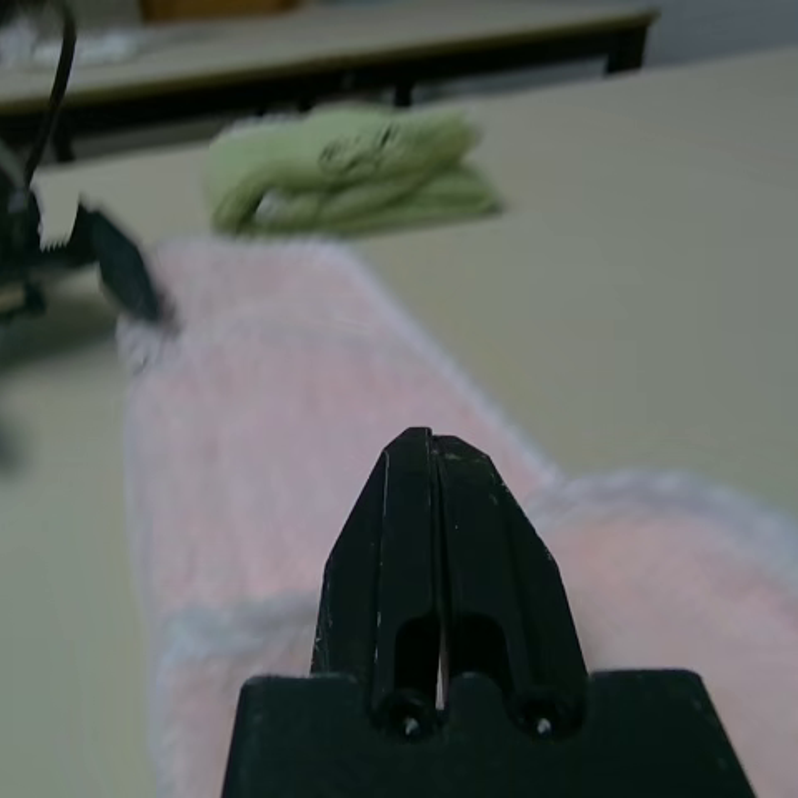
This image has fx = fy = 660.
At its longest, the green towel seen at (341, 170) measures roughly 16 cm.
From the lens, the pink towel seen at (266, 406) is about 23 cm away.
